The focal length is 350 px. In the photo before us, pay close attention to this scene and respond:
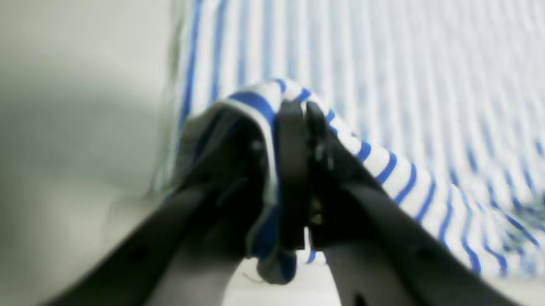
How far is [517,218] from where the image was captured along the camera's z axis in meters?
0.257

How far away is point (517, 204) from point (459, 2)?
17.2 centimetres

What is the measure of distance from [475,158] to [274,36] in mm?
176

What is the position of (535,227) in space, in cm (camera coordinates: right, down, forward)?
(19.6, 5.6, 25.6)

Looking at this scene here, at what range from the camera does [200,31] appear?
8.88 inches

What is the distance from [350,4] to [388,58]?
0.051m

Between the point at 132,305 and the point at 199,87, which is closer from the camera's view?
the point at 132,305

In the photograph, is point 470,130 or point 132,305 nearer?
point 132,305

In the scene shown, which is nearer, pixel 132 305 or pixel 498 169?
pixel 132 305

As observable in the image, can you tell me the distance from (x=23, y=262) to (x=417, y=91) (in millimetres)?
264

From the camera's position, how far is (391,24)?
0.871ft

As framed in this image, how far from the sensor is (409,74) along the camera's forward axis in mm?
261

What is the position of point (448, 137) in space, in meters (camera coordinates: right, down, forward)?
(0.133, -0.012, 0.259)

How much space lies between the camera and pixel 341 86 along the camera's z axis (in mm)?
245

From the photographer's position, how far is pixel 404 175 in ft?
0.786

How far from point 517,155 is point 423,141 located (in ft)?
0.274

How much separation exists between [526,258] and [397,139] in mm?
123

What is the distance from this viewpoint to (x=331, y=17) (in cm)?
25.4

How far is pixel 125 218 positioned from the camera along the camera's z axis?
0.615ft

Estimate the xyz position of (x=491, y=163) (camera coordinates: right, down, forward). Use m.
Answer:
(0.168, 0.008, 0.263)

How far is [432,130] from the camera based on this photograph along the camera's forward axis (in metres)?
0.257
